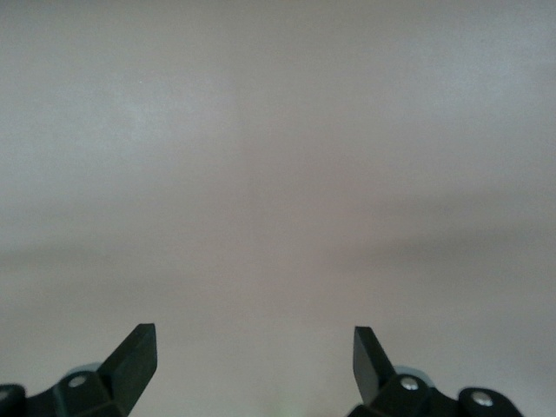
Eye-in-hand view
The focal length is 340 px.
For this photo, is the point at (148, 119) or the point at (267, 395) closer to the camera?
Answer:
the point at (148, 119)
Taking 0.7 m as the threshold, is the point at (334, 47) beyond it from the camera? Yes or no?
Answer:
no
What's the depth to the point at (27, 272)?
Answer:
0.609 m
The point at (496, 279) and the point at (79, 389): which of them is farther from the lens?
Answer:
the point at (496, 279)
